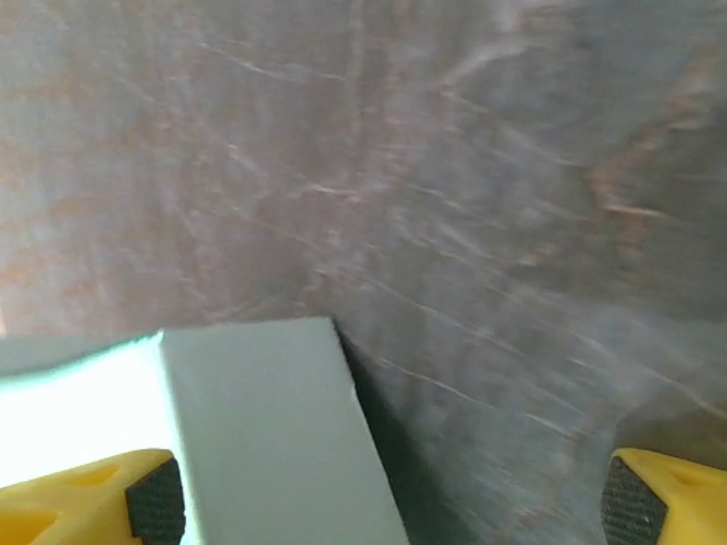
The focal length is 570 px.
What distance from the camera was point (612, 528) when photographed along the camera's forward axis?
8.9 cm

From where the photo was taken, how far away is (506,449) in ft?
0.36

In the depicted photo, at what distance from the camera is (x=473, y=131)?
88 mm

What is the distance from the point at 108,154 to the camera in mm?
207

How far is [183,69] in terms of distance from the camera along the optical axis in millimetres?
146

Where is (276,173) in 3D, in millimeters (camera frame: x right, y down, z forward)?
(-20, -23, 133)

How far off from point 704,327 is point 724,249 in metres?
0.01

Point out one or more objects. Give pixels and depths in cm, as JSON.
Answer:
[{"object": "box", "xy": [282, 484], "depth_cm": 11.2}]

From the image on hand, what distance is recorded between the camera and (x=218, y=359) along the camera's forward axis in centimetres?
11.9

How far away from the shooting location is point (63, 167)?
25.3cm

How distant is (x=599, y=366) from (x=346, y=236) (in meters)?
0.06

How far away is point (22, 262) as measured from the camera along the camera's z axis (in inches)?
16.00

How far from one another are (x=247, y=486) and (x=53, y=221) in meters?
0.25

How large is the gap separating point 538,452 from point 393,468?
49 mm

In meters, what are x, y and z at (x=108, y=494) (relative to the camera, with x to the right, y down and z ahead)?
(-0.033, 0.029, 0.076)

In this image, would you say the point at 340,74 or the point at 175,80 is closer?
the point at 340,74

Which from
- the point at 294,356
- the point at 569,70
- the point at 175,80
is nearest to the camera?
the point at 569,70

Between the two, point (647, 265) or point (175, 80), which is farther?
point (175, 80)
